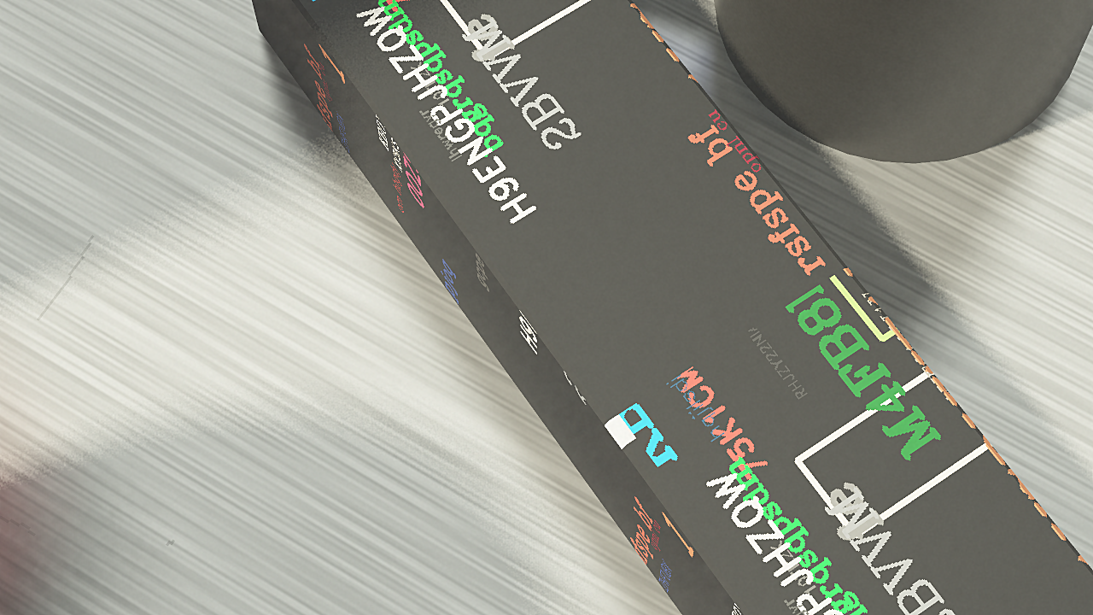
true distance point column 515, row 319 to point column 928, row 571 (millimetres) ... 72
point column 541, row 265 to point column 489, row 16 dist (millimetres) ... 44
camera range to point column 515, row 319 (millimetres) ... 322
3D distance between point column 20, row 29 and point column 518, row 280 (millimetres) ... 117
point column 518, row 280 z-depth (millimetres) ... 317
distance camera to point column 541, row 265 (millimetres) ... 317
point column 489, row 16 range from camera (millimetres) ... 335
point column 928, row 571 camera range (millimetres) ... 299
